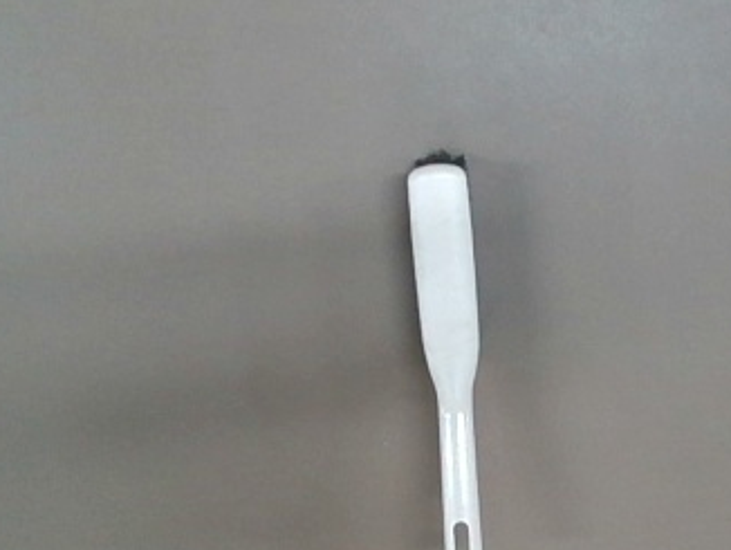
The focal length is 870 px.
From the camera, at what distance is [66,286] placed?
2.134 ft

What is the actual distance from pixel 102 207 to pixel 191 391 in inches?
5.73

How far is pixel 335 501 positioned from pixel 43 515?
22.3 cm

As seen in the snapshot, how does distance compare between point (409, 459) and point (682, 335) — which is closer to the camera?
point (682, 335)

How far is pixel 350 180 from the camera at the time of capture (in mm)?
608

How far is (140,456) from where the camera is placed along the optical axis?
671mm

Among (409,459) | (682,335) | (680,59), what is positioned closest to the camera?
(680,59)

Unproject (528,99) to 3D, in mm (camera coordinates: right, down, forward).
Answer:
(111, -119, 582)

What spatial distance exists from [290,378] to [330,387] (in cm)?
3.0

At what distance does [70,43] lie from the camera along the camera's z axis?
61.4 cm

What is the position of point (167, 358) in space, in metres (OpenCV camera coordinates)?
(-0.142, 0.061, 0.652)

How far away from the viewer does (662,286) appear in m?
0.59

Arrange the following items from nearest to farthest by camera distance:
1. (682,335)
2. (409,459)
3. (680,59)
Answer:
(680,59) < (682,335) < (409,459)

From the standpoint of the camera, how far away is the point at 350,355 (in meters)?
0.63

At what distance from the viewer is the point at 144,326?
2.131 feet

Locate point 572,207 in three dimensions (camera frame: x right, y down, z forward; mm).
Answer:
(144, -47, 592)

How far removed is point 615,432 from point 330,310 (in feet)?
0.74

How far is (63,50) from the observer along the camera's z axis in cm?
61.5

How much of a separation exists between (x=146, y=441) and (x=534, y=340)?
0.975 feet

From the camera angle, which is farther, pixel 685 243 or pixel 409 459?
pixel 409 459

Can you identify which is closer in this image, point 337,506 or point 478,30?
point 478,30

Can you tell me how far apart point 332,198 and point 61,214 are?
7.55 inches

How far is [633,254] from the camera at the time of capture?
23.34 inches
